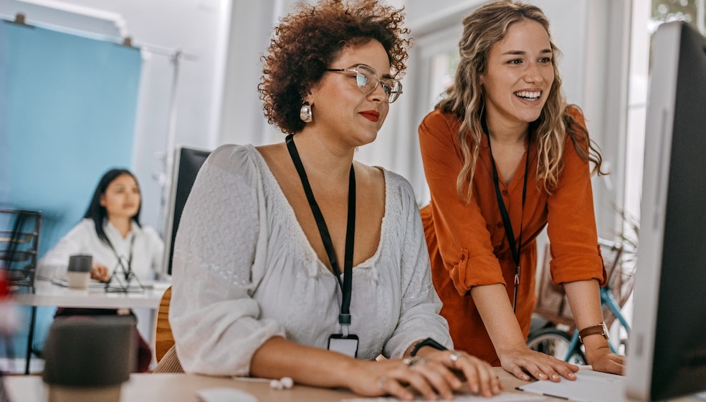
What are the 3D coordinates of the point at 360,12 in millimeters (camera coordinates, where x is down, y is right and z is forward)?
(-437, 17, 1425)

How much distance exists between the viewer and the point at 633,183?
3.04 m

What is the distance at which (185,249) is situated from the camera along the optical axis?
109cm

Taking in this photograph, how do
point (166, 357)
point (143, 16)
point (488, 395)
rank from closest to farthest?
point (488, 395), point (166, 357), point (143, 16)

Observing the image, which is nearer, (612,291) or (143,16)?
(612,291)

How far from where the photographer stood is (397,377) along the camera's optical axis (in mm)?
874

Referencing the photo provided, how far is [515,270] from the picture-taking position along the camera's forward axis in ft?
5.49

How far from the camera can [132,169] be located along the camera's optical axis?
502 cm

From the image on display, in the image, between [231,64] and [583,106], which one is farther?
[231,64]

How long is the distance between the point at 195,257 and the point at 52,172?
161 inches

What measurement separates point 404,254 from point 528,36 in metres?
0.69

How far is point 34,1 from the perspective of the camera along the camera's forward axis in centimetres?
484

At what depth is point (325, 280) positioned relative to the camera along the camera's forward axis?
116 cm

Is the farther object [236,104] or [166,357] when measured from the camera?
[236,104]

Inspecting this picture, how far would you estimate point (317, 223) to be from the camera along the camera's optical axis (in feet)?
3.97

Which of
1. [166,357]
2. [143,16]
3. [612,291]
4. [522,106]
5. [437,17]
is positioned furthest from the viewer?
[143,16]

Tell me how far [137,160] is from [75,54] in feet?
3.07

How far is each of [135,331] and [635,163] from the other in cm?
291

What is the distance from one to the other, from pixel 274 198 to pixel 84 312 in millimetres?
2366

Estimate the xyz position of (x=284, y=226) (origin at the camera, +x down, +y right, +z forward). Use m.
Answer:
(0.05, -0.13, 1.18)

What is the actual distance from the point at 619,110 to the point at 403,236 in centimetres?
216

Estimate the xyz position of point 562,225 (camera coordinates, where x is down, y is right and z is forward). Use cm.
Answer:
(6, 53, 157)

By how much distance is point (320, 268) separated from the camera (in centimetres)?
117
